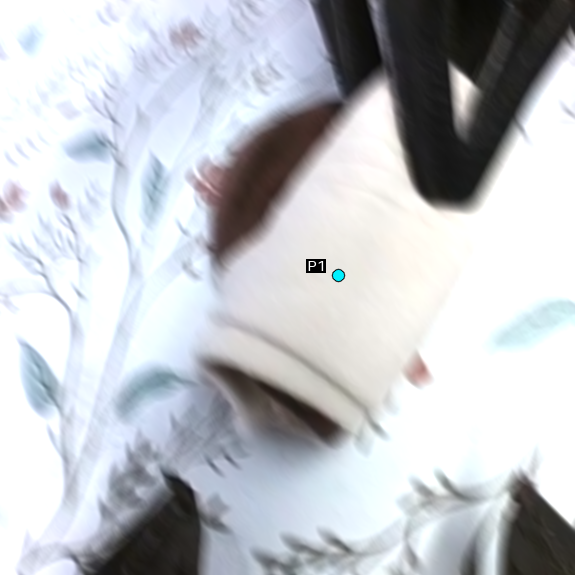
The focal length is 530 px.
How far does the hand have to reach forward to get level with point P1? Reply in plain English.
Roughly 2.7 cm ahead of the tips.

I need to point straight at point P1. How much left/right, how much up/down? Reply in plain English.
About 0.2 cm to the left and 3.9 cm up.

